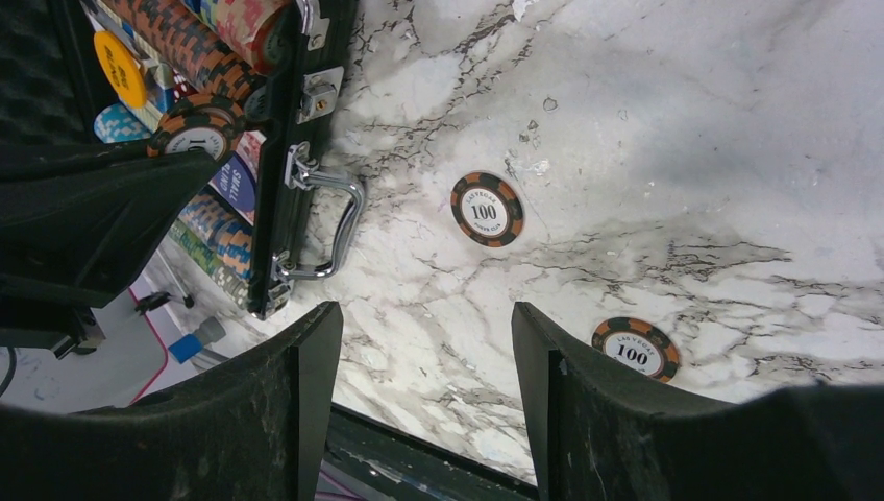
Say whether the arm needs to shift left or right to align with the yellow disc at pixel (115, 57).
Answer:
left
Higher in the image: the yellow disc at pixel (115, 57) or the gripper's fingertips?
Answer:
the yellow disc at pixel (115, 57)
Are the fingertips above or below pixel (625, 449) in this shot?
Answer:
above
